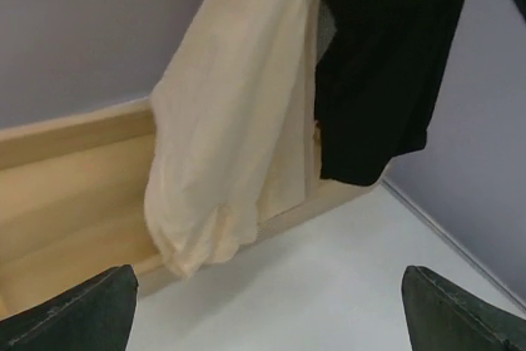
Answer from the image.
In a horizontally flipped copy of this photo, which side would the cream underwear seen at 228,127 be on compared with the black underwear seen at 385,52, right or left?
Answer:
right
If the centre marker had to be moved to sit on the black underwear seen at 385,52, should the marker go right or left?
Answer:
right
